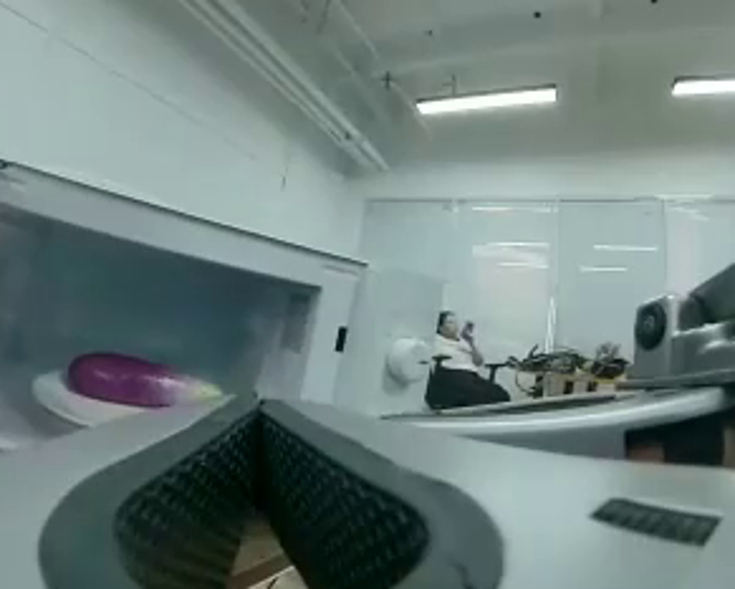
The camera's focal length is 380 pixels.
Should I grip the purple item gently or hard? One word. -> Gently
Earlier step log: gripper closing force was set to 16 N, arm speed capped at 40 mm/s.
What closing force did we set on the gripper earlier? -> The gripper closing force was set to 16 N.
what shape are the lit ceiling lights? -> Long, thin rectangles
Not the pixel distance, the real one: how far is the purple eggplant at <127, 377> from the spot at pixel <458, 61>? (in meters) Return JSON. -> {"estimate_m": 3.97}
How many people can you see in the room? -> There is one person in view.
